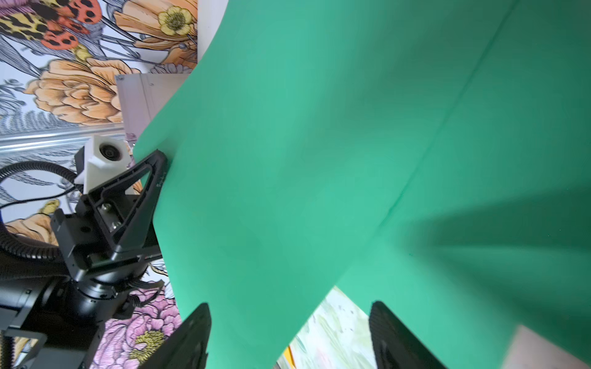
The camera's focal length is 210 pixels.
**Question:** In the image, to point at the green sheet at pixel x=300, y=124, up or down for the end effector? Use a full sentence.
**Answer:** Pointing the TCP at the green sheet at pixel x=300, y=124 means moving it in the image up.

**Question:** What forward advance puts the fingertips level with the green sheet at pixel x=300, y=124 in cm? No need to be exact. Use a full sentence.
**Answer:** Depth-wise, along the approach, the green sheet at pixel x=300, y=124 lies in front of the fingers by 8 centimeters.

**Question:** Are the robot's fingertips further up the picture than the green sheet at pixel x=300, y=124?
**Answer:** No.

